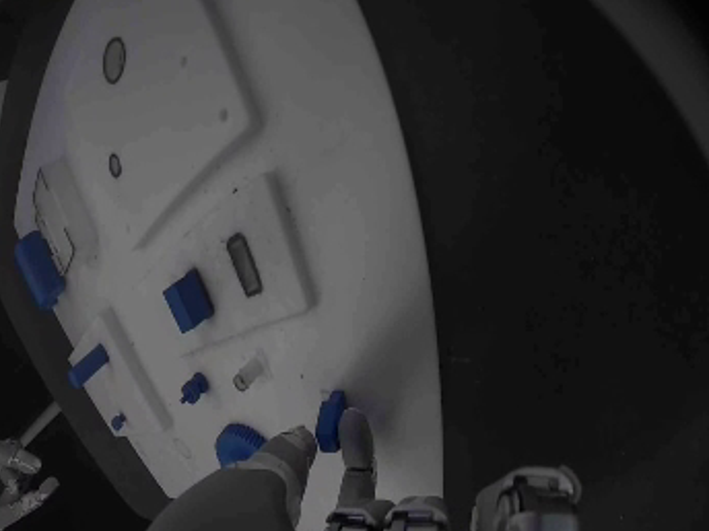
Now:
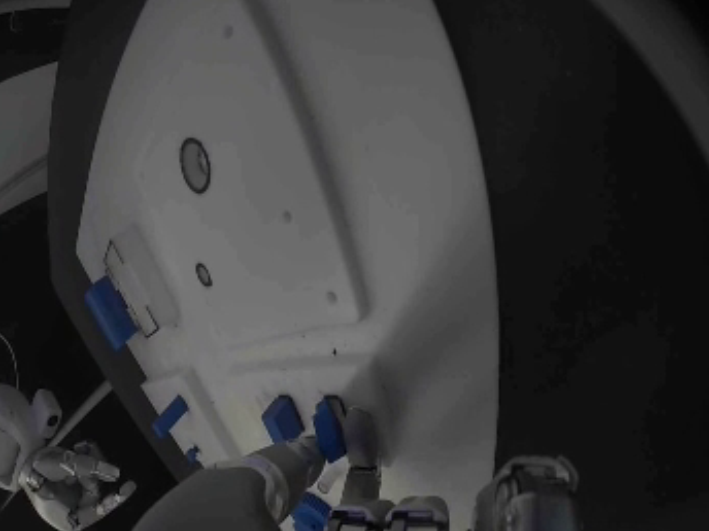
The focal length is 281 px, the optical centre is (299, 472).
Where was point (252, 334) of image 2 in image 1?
[156, 209]
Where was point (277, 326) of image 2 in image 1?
[177, 183]
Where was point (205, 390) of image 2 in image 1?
[123, 329]
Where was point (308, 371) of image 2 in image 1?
[208, 221]
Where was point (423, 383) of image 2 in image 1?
[329, 184]
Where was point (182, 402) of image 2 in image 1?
[102, 351]
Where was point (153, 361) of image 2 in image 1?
[78, 319]
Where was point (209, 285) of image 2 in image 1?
[119, 174]
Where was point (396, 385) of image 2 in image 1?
[301, 202]
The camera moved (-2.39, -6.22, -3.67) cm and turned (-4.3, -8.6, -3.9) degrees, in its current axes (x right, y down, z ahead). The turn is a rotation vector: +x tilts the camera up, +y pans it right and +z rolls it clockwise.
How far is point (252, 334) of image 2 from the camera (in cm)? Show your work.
Same point in image 1: (156, 209)
Lens distortion: too large to triangulate
Depth by eye ≈ 15.0 cm
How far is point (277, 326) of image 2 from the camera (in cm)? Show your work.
Same point in image 1: (177, 183)
Lens distortion: too large to triangulate
Depth by eye ≈ 13.4 cm
